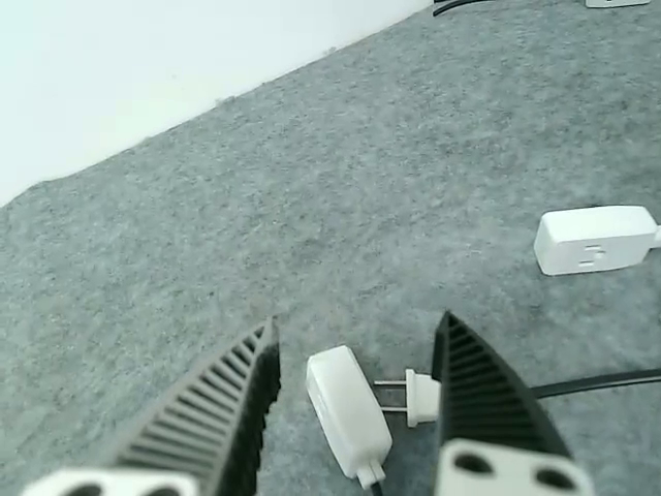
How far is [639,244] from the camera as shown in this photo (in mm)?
224

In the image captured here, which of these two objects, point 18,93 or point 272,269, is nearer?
point 272,269

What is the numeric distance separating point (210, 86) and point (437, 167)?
0.238 meters

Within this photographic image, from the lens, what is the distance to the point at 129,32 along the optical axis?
38.2 centimetres

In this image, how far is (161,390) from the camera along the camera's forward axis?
0.252 metres

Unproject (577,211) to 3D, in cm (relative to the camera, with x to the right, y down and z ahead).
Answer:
(12.3, -1.9, 23.1)

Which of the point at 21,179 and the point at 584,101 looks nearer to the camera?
the point at 584,101

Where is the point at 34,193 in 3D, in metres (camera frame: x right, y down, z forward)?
(-0.264, -0.050, 0.419)

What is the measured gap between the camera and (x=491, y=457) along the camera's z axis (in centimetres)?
7.7

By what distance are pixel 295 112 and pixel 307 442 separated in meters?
0.283

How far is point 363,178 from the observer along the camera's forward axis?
328mm

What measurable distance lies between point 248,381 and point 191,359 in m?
0.179

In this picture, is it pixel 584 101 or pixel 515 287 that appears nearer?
pixel 515 287

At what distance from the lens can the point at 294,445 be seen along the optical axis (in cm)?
21.6

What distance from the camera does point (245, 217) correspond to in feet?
1.082

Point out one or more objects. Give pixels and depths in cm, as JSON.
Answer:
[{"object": "white two-prong plug", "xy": [415, 396], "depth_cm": 20.8}, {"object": "white outlet socket", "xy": [347, 413], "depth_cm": 19.3}]

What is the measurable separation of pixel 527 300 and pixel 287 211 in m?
0.164

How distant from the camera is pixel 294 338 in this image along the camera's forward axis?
0.833 feet
